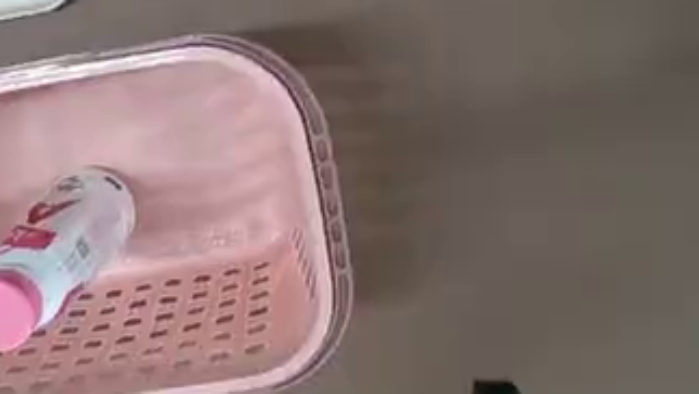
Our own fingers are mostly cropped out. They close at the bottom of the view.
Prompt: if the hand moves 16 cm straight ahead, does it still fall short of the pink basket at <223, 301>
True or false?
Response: True.

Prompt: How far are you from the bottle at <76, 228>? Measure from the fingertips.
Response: 36.1 cm.

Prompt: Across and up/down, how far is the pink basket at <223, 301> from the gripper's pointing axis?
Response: 3.2 cm left, 12.2 cm down.

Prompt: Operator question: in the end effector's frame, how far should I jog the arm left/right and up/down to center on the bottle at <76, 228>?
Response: 11.5 cm left, 5.7 cm down.

